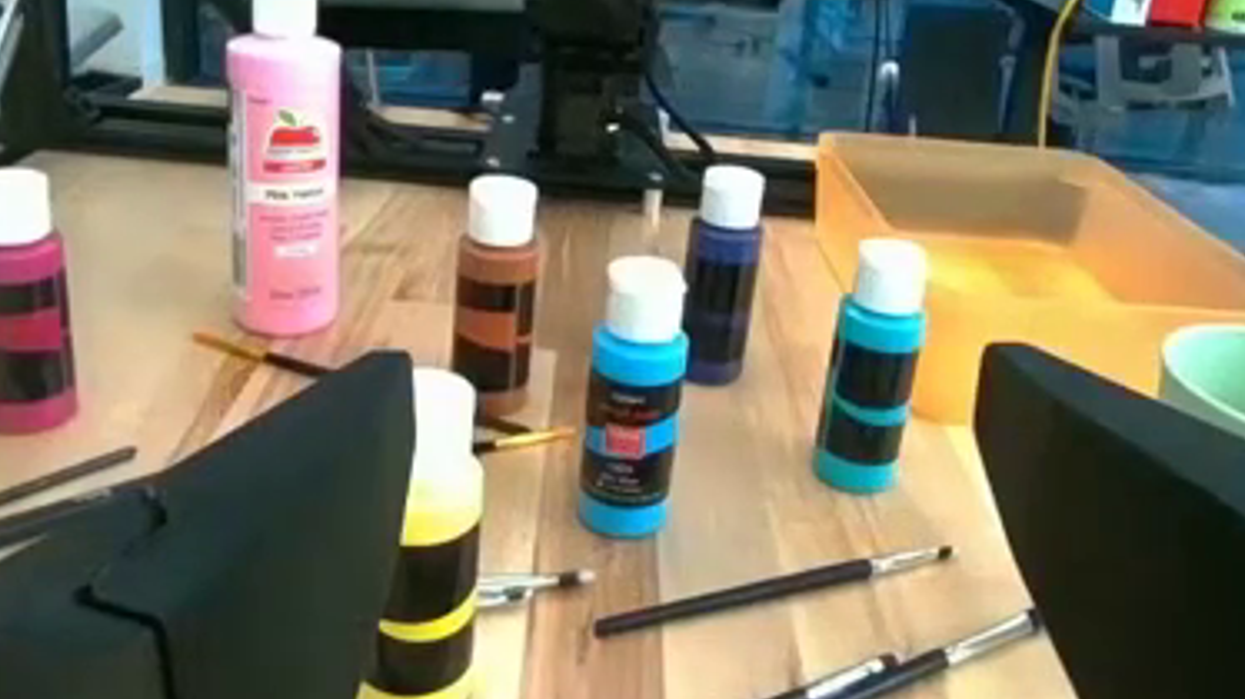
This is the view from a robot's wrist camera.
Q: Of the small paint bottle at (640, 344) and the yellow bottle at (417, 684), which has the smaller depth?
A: yellow bottle
